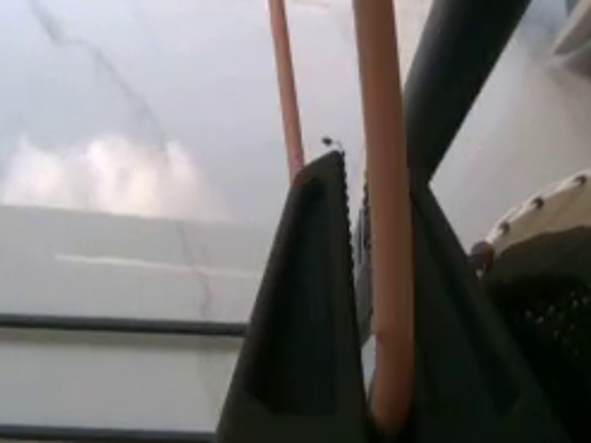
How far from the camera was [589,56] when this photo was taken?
119.8 centimetres

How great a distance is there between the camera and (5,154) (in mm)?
1128

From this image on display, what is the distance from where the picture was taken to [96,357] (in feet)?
3.474

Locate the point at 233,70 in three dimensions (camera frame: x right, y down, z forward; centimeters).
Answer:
(-9.2, -23.0, 117.3)

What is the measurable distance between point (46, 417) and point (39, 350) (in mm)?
90

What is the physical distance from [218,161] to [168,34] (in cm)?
22.1

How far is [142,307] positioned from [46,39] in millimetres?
443

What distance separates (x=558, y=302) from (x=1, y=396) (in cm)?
73.7

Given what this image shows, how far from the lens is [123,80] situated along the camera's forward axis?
116.4 cm

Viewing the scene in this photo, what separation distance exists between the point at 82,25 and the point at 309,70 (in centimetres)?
35.8

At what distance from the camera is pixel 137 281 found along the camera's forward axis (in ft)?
3.569

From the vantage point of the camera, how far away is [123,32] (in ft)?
3.883

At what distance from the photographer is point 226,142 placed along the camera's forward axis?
45.07 inches

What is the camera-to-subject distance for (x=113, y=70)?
45.93 inches

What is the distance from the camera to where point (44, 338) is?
1.064 metres

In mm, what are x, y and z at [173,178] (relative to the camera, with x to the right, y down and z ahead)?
(-175, -63, 1128)

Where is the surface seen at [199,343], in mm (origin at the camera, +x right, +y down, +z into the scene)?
(-129, 167, 1070)

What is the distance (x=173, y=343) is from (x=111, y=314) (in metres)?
0.095
